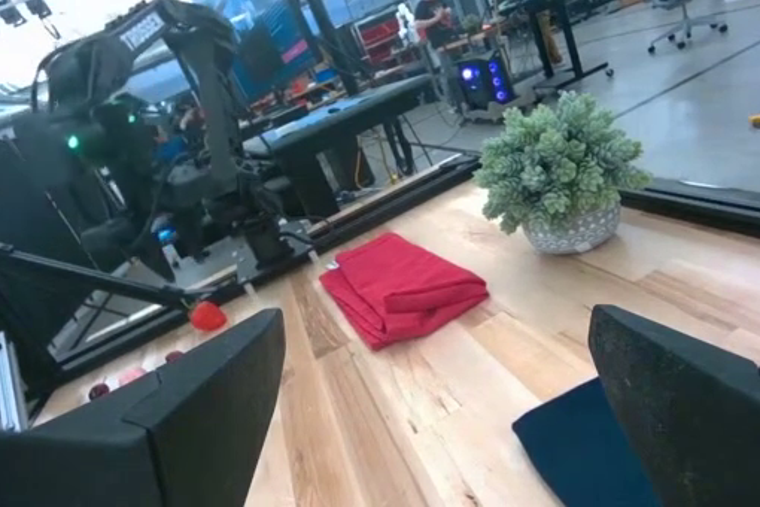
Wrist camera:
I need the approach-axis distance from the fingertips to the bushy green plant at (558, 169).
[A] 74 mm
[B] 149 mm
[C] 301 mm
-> C
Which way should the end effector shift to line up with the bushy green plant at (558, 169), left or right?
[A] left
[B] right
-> B
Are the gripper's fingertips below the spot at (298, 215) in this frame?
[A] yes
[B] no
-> A
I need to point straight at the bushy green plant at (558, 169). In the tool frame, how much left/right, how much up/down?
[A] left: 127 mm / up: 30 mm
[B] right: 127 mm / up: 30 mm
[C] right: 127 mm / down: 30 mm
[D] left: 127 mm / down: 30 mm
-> C
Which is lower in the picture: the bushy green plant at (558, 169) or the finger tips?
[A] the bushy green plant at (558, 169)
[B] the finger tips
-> B
